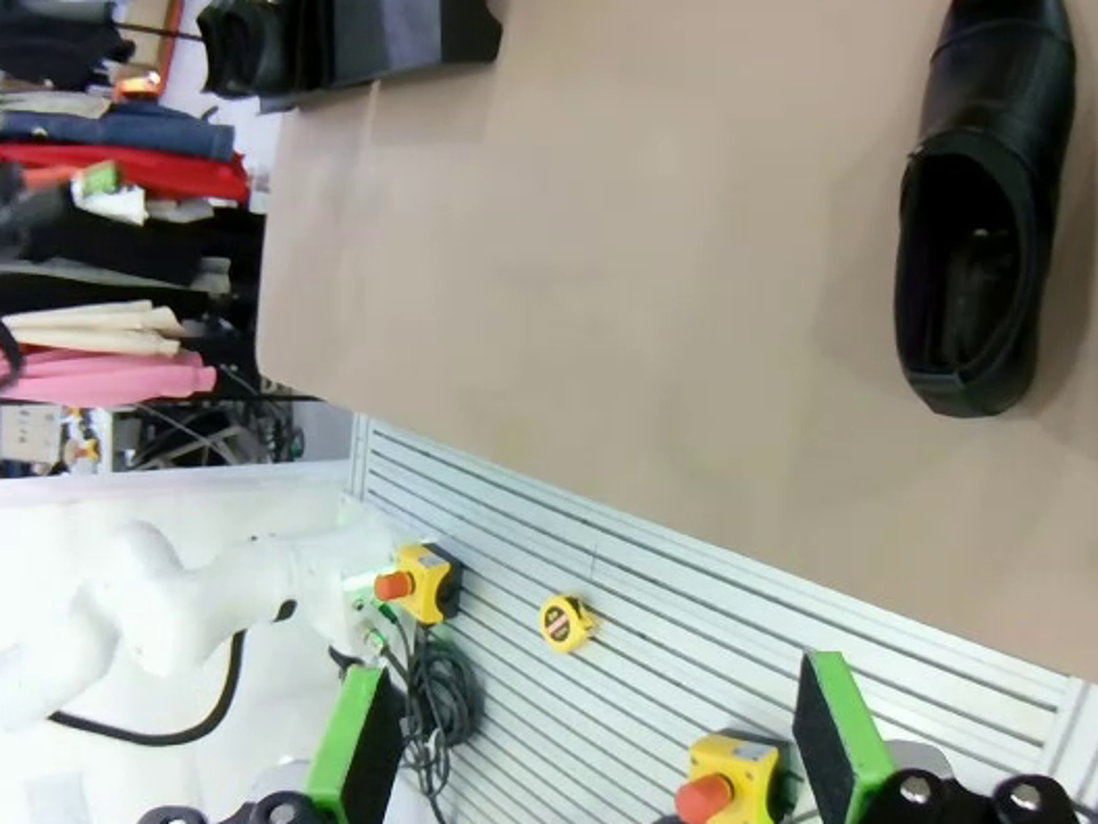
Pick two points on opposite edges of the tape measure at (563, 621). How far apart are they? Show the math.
Real size ≈ 6.2 cm
Opposite edges: (546, 601), (582, 644)
Size in the image = √((582 - 546)² + (644 - 601)²) = 56 px
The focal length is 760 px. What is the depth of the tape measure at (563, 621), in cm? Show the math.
Distance from the camera = focal length × real size / size in the image = 760 × 6.2 / 56 = 84.1 cm
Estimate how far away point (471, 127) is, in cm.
67.1
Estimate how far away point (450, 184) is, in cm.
70.0
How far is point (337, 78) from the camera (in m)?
0.737
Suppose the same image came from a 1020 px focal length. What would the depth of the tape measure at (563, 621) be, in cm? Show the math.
Distance from the camera = focal length × real size / size in the image = 1020 × 6.2 / 56 = 112.9 cm
